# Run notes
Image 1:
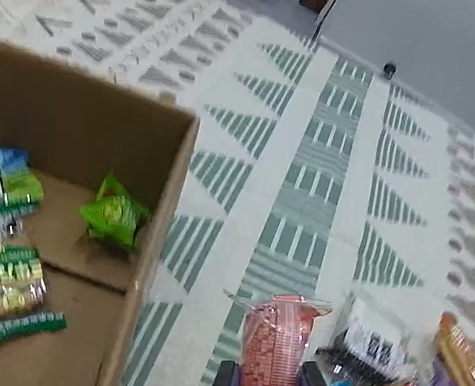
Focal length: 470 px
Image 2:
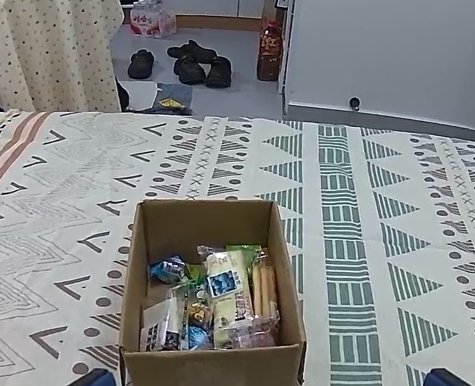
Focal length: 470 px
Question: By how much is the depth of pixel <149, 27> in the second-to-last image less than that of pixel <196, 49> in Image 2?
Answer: 177.1 cm

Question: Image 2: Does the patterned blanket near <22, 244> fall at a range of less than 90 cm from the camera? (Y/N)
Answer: Y

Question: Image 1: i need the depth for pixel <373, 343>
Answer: 29.6 cm

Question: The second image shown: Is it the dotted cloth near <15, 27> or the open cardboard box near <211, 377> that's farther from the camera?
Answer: the dotted cloth

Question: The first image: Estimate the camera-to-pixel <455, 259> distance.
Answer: 42.6 cm

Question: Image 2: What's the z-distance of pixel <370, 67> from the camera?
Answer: 173.7 cm

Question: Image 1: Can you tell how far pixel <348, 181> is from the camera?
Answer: 44.5 cm

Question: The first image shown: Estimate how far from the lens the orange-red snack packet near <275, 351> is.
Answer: 13.4 cm

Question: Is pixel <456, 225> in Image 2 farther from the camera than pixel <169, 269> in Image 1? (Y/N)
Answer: Y

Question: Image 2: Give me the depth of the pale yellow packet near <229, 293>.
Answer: 45.0 cm

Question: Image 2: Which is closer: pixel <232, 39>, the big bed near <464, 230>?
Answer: the big bed near <464, 230>

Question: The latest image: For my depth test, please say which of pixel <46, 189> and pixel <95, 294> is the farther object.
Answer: pixel <46, 189>

